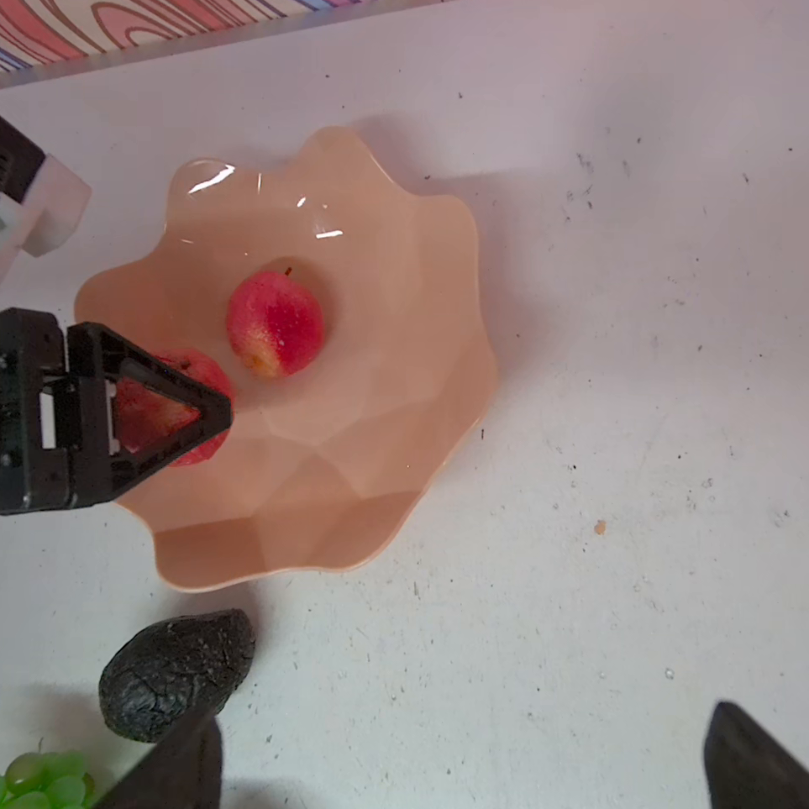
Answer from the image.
Q1. If the gripper were to line up with the avocado, would it shift left or right?
A1. left

Q2. How far should the end effector advance along its axis to be level with the avocado? Give it in millimeters. A rough figure will do. Digits only.
A2. 141

